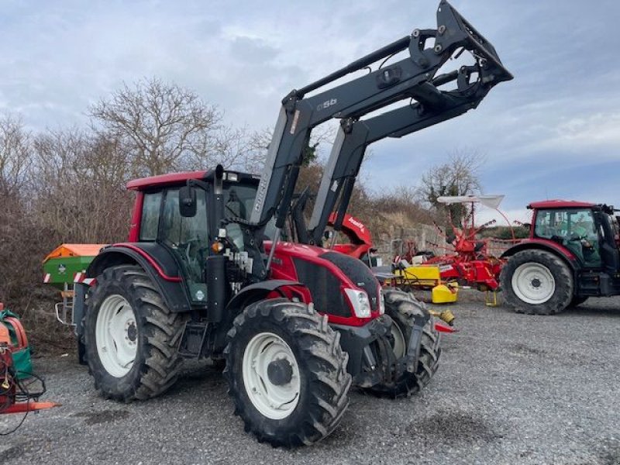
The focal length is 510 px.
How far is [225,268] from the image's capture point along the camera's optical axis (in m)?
4.52

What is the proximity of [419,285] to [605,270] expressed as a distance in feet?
12.3

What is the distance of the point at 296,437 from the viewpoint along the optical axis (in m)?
3.55

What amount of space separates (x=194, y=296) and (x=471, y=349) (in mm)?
4082

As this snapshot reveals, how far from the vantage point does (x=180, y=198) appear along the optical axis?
434cm

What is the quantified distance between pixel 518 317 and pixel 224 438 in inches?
308

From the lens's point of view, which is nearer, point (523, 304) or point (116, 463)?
point (116, 463)

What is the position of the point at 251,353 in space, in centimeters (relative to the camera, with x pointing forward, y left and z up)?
(398, 46, -95)

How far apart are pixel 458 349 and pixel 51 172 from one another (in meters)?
10.5

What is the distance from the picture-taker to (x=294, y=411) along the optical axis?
360 cm

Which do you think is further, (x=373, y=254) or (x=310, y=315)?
(x=373, y=254)

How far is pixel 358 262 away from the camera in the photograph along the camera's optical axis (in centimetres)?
456

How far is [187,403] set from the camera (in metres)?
4.71

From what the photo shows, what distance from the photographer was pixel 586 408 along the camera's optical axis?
4.59 metres

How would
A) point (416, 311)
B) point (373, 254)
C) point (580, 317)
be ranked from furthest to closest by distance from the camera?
point (373, 254) → point (580, 317) → point (416, 311)

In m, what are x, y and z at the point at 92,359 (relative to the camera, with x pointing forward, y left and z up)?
(5.08, 2.18, -1.27)

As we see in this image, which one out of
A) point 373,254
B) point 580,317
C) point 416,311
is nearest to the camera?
point 416,311

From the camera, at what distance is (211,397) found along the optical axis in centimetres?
484

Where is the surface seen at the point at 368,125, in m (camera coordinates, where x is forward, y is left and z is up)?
(5.10, -0.59, 1.08)

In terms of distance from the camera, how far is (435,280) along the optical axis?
11.5 metres

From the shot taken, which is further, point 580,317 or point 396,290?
point 580,317

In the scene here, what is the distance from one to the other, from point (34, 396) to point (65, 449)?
0.46 m

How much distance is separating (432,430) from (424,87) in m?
2.78
